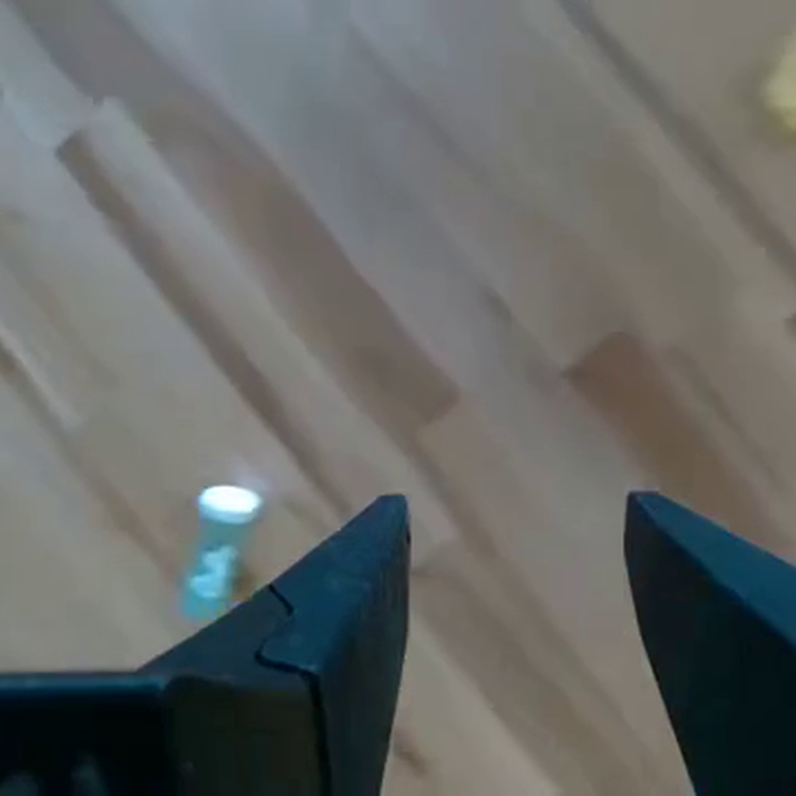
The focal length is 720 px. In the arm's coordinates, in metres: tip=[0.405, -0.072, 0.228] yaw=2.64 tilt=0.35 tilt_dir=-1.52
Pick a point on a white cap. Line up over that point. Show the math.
White cap: pixel (228, 505)
Spot straight below the gripper: (577, 407)
Offset right in the image ≈ -0.172 m
Offset up in the image ≈ -0.051 m
Image right, in the arm's axes = (cos(yaw), sin(yaw)) = (cos(2.64), sin(2.64)) = (-0.877, 0.481)
Image up, in the arm's axes = (-sin(yaw), cos(yaw)) = (-0.481, -0.877)
Move = offset right × image right + offset up × image up = -0.172 × (-0.877, 0.481) + (-0.051) × (-0.481, -0.877) = (0.175, -0.038) m
Goal = tip + move = (0.405, -0.072) + (0.175, -0.038) = (0.580, -0.110) m
Distance to move = √(0.175² + (-0.038)²) = 0.179 m
Already lined up (within 0.02 m)? 0.179 ≥ 0.02, so no
